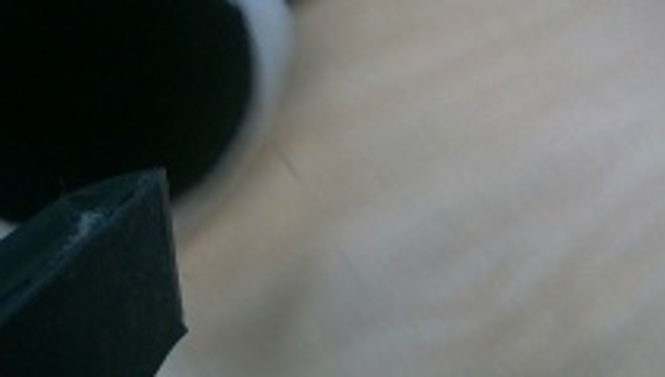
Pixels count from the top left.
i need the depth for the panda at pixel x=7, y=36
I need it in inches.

The panda at pixel x=7, y=36 sits about 6.2in away.

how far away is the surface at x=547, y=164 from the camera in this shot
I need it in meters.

Roughly 0.210m.

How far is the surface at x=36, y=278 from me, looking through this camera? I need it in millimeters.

Approximately 69mm.

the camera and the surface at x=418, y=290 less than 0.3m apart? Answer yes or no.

Yes

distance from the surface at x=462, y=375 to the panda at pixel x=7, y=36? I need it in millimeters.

It comes to 136mm.

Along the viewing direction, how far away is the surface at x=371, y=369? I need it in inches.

The surface at x=371, y=369 sits about 7.5in away.

